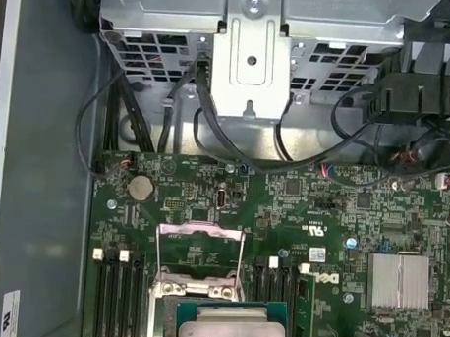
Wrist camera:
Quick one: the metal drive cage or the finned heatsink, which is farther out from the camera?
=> finned heatsink
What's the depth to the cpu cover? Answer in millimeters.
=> 315
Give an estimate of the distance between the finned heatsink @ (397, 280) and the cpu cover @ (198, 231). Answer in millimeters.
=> 159
